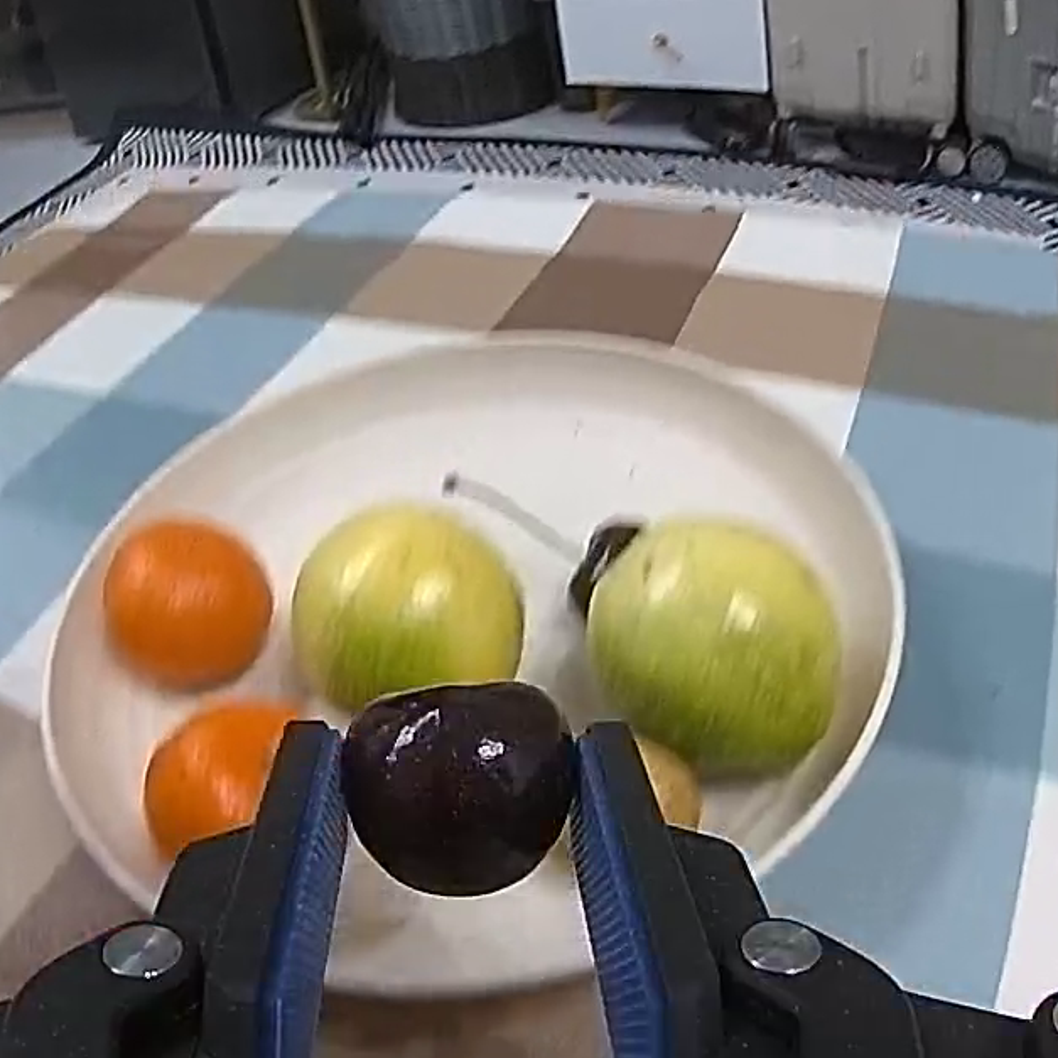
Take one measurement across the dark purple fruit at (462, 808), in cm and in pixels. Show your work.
Actual size ≈ 2.5 cm
Opposite edges: (453, 687), (469, 894)
Size in pixels = √((469 − 453)² + (894 − 687)²) = 208 px
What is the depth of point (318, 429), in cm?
30.3
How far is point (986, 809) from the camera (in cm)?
19.1
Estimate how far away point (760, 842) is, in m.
0.18
